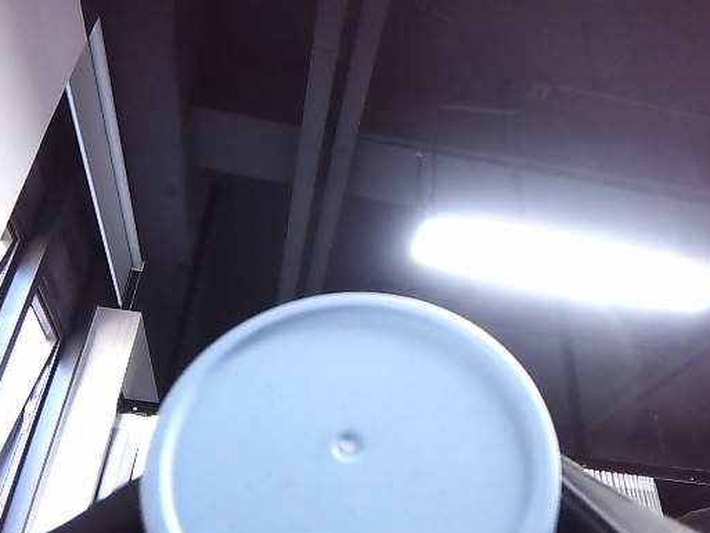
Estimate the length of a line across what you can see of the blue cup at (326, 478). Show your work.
Actual size ≈ 6.3 cm
Edges: (141, 478), (561, 478)
Size in pixels = 561 − 141 = 420 px
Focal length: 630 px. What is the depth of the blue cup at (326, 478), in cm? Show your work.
Depth = focal length × actual size / size in pixels = 630 × 6.3 / 420 = 9.4 cm
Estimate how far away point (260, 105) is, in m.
2.52
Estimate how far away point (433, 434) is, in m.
0.10
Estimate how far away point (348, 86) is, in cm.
227.2
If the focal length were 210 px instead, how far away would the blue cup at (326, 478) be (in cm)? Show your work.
Depth = focal length × actual size / size in pixels = 210 × 6.3 / 420 = 3.1 cm
